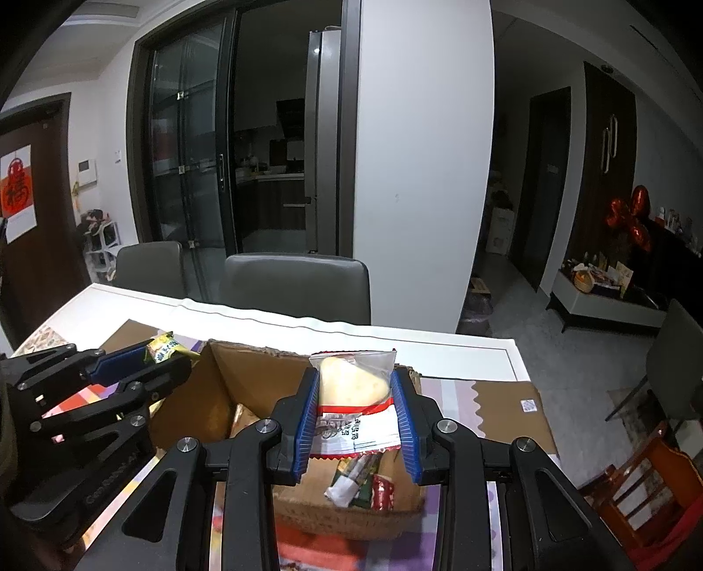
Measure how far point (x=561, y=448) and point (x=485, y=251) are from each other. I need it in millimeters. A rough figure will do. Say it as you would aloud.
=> two thousand seven hundred three millimetres
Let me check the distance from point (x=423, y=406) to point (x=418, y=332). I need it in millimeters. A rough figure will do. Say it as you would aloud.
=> four hundred eighty-four millimetres
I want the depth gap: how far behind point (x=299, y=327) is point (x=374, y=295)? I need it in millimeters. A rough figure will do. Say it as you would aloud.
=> eight hundred fifty-nine millimetres
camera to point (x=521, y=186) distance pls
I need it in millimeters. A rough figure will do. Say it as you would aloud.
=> two thousand six hundred thirty-seven millimetres
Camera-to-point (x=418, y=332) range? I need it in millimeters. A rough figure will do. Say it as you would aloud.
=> five hundred fifty-seven millimetres
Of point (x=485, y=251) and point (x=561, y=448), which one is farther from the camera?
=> point (x=485, y=251)
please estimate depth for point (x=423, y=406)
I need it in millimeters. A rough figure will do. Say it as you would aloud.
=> eighty-six millimetres
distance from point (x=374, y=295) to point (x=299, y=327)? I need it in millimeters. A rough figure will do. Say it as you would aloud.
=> eight hundred ninety millimetres
